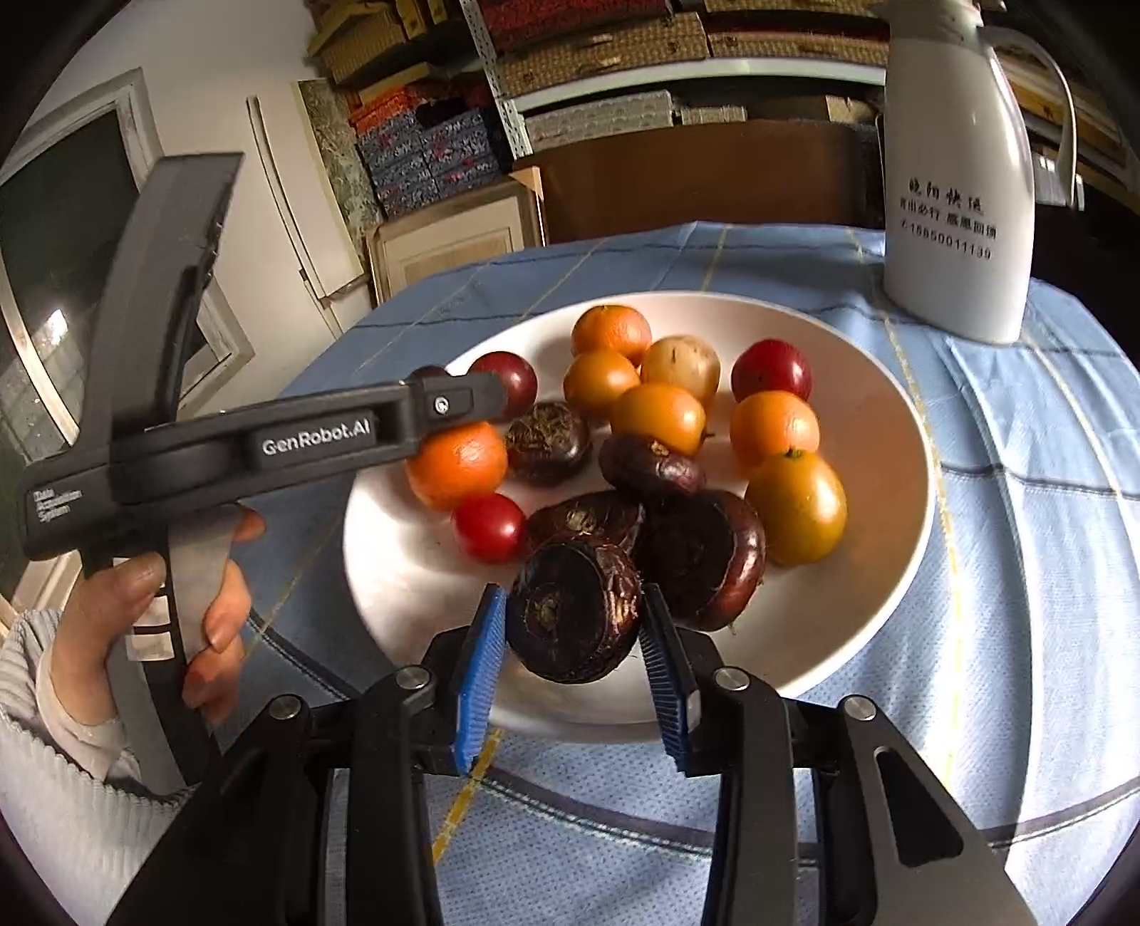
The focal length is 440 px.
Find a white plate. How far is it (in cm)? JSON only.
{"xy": [809, 618], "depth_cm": 11.5}
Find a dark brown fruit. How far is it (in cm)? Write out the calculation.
Location: (571, 605)
Opposite edges: (566, 683), (578, 536)
Size in the image = sqrt((578 - 566)^2 + (683 - 536)^2) = 147 px
Physical size: about 3.9 cm
Distance from the camera = focal length * physical size / size in the image = 440 * 3.9 / 147 = 11.7 cm
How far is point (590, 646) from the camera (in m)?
0.104
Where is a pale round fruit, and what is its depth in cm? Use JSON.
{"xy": [682, 361], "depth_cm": 19.7}
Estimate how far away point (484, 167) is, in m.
1.046
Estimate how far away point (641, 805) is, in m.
0.106
